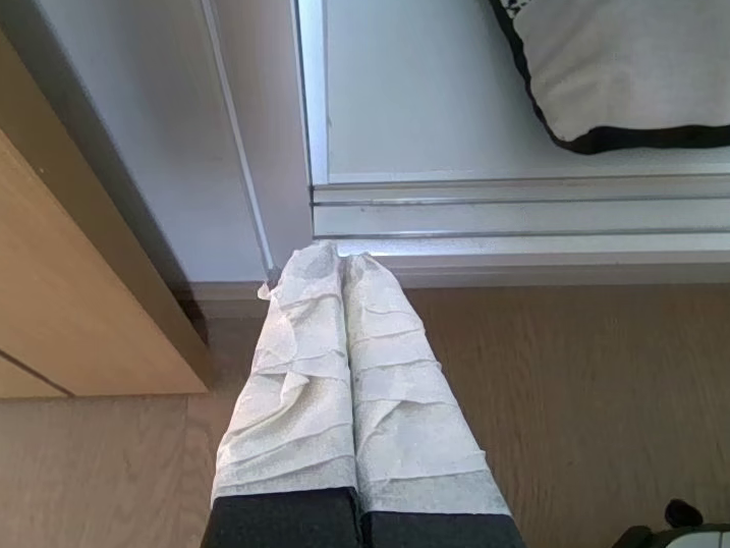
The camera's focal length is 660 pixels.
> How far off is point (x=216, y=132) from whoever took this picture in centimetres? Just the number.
45.5
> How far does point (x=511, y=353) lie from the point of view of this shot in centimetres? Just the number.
75.8
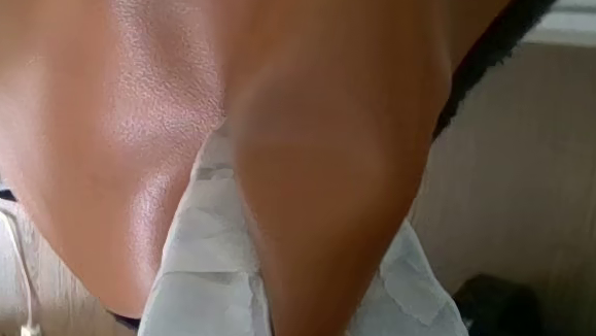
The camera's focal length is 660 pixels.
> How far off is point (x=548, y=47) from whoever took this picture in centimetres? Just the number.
73.6
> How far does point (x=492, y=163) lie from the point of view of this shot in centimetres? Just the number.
78.1
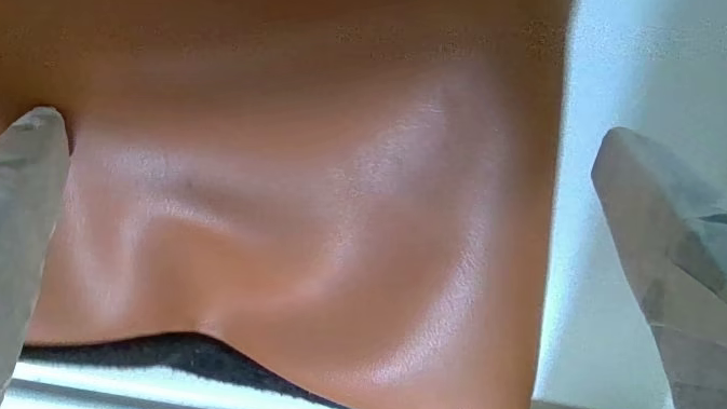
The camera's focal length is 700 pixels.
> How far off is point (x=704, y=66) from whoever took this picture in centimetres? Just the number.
28.5
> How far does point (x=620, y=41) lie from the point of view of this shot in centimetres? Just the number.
27.1
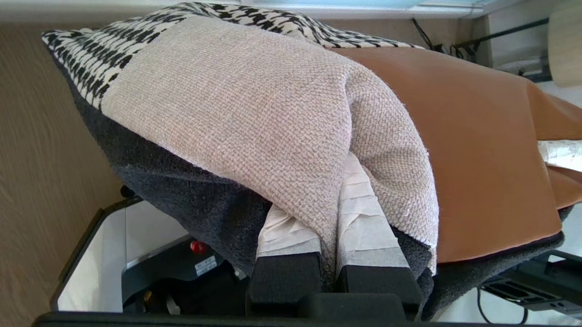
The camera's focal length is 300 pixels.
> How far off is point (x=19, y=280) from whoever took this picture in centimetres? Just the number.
58.6
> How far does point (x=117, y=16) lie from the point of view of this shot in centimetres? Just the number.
65.9
